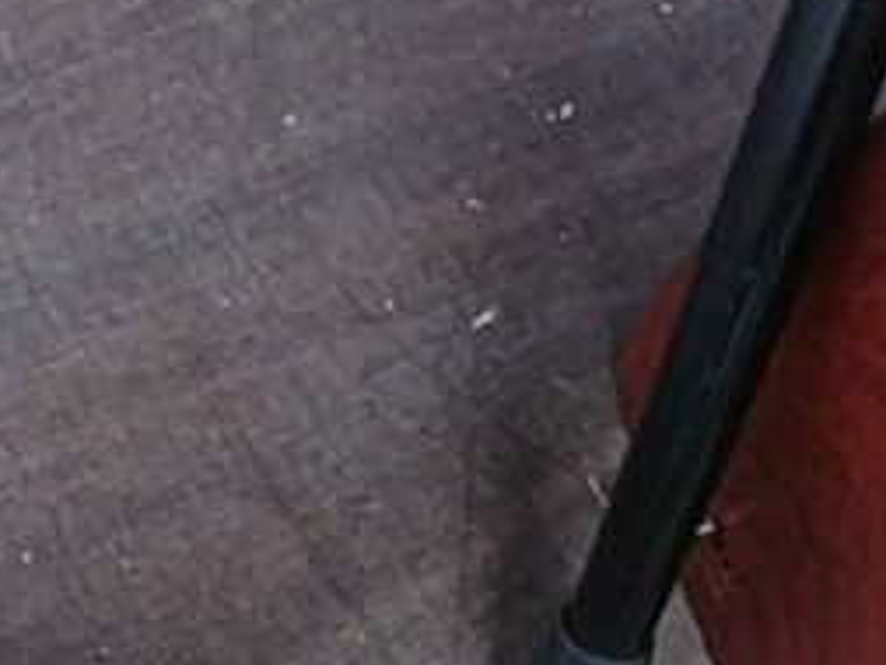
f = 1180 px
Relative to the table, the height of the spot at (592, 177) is 0 mm.
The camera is 198 mm above the table.
